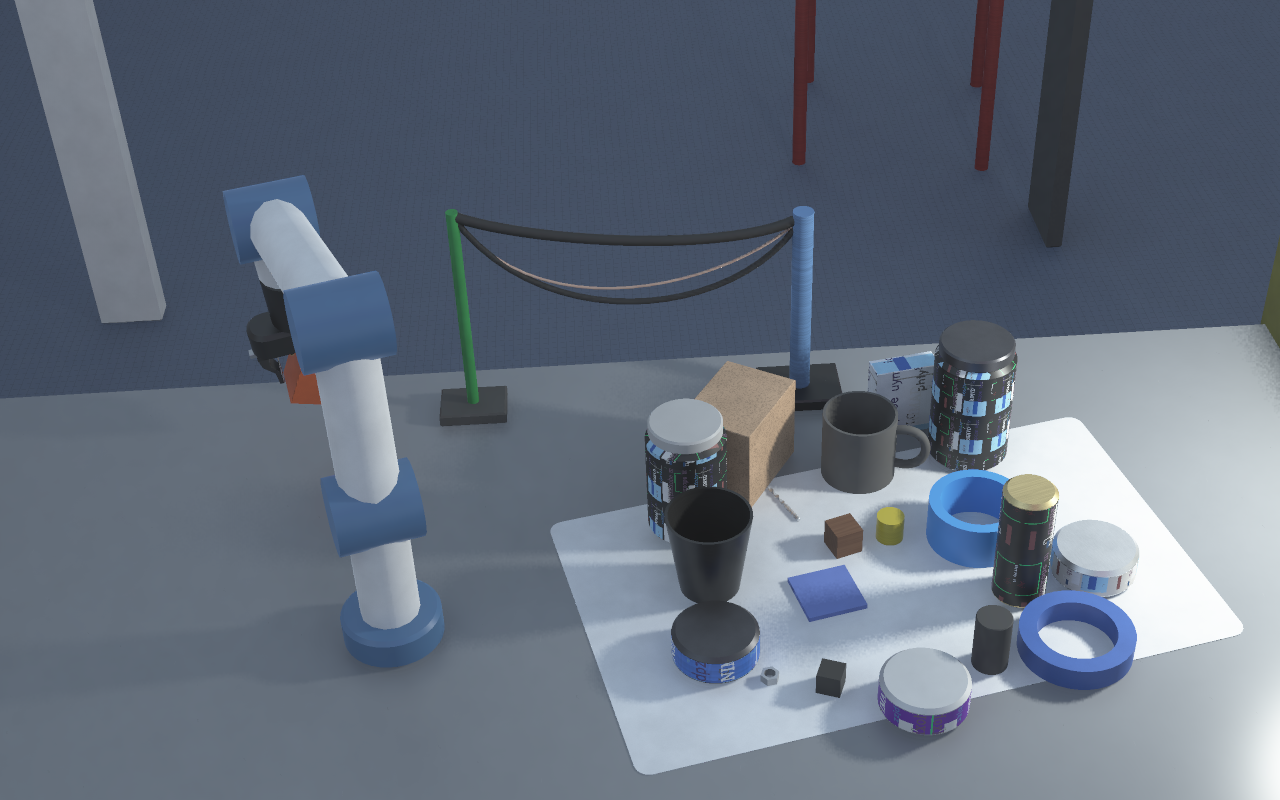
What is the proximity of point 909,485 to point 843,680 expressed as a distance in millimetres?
311

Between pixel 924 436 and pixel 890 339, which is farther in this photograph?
pixel 890 339

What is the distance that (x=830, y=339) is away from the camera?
3138 millimetres

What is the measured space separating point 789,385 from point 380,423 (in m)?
0.499

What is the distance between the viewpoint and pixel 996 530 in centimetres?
173.3

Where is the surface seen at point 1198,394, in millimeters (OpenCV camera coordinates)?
(638, -6, 1979)

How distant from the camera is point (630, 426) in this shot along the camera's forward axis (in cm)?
196.9

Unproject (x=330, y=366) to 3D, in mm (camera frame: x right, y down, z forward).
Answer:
(-267, -29, 1495)

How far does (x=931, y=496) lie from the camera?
1.778 metres

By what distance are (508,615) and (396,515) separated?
0.204m

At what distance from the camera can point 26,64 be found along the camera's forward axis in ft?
13.702

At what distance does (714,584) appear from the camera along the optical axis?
1.708 meters

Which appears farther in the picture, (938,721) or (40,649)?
(40,649)

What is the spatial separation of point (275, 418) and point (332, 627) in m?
0.366

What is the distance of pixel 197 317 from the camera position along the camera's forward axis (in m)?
3.270

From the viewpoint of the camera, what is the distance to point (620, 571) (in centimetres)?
177.5
